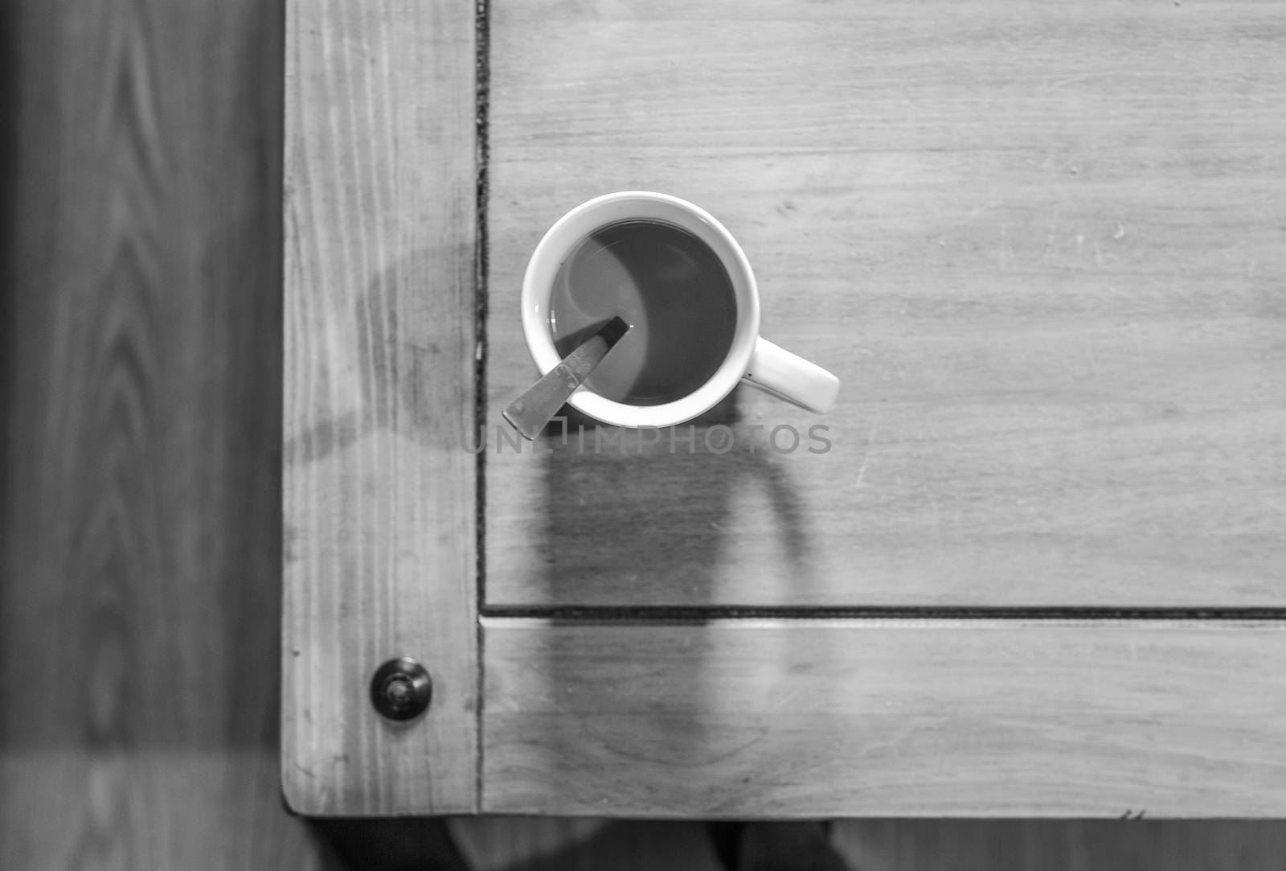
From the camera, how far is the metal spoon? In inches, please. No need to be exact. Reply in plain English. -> It's roughly 16 inches from the lens.
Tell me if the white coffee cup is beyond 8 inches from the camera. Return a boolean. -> True
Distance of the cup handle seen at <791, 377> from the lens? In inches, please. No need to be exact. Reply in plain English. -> It's roughly 16 inches from the lens.
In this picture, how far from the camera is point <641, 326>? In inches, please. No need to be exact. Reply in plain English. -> Estimated at 17 inches.
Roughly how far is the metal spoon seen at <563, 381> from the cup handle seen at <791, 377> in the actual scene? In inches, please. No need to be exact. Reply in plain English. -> About 3 inches.
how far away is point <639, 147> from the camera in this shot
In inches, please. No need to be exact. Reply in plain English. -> 18 inches.
